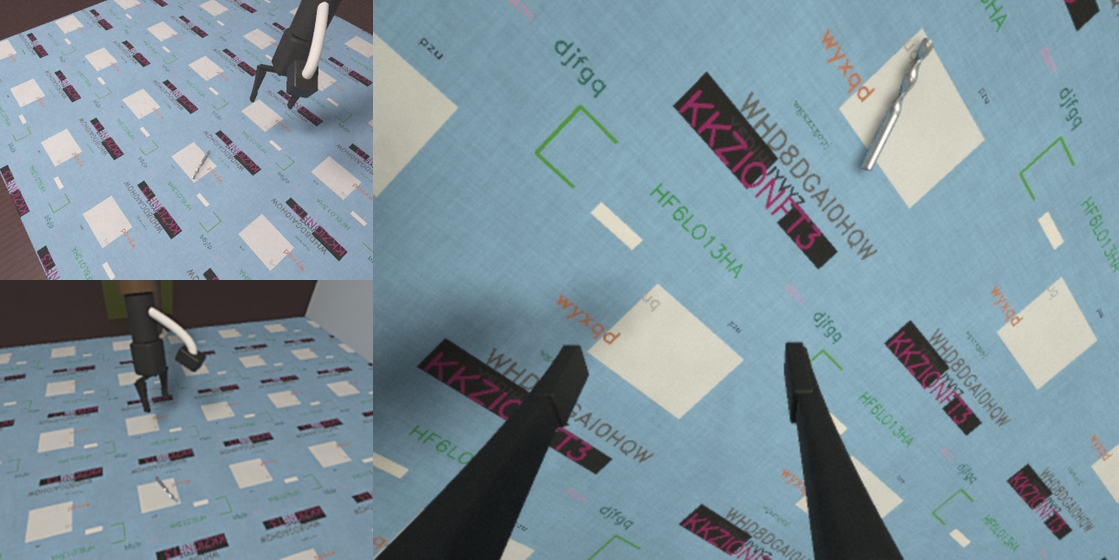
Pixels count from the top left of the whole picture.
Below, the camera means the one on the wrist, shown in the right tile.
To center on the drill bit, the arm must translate right.
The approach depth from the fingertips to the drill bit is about 12.4 cm.
